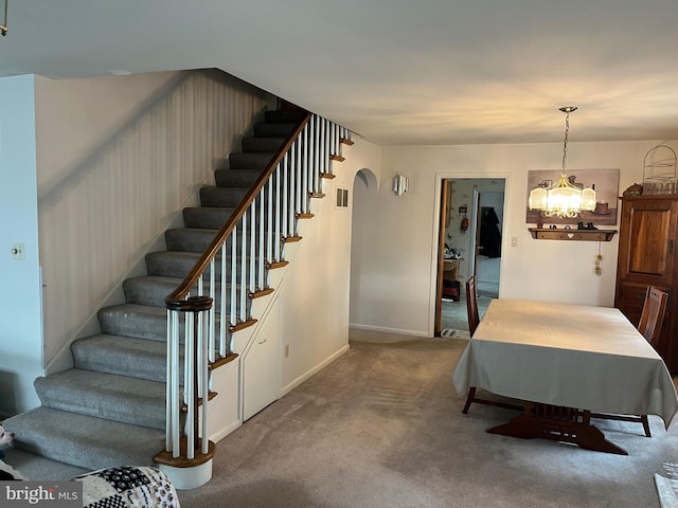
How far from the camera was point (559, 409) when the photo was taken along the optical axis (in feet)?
11.1

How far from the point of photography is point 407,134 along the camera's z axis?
500cm

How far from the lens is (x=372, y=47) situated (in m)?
2.36

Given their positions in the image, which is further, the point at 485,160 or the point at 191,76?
the point at 485,160

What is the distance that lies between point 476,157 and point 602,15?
12.3 ft

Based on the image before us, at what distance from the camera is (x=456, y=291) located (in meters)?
8.48

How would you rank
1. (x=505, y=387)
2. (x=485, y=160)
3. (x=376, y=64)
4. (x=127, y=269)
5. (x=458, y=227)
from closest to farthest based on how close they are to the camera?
(x=376, y=64), (x=505, y=387), (x=127, y=269), (x=485, y=160), (x=458, y=227)

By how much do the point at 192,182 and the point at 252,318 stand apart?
5.65 ft

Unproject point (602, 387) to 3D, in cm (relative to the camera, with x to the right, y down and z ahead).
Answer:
(160, 81, 296)

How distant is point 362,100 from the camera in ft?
11.4

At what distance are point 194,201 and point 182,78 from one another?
42.6 inches

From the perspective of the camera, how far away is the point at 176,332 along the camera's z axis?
264cm

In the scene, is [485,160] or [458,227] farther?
[458,227]

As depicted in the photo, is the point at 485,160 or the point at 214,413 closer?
the point at 214,413

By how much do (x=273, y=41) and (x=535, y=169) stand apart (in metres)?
3.94

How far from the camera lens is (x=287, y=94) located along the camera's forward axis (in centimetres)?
338

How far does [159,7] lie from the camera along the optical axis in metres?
1.92

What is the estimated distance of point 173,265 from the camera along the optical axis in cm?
388

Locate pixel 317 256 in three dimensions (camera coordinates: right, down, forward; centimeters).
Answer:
(-20, 2, 445)

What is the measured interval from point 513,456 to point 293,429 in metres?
1.44

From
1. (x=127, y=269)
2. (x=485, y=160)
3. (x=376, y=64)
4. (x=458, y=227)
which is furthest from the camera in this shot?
(x=458, y=227)

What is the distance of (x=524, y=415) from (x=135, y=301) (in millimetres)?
2950

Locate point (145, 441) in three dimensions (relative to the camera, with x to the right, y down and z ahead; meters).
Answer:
(-1.06, 1.03, 2.69)
